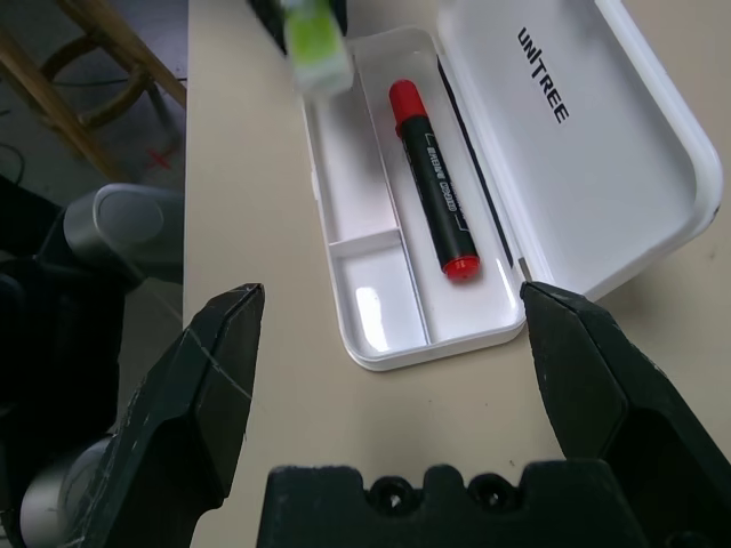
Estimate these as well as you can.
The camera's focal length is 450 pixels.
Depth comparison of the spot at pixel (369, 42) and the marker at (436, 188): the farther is the spot at pixel (369, 42).
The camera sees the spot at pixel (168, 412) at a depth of 3 inches.
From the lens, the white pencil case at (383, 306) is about 8 inches away.
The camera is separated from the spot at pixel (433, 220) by 9 inches.
